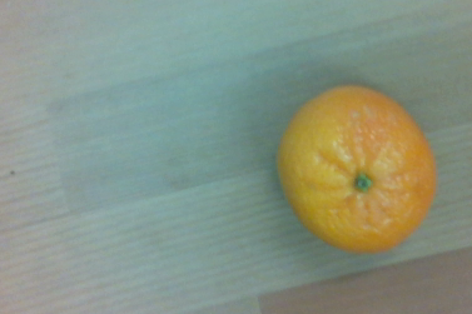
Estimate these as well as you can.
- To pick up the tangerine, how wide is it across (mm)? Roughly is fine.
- 49 millimeters
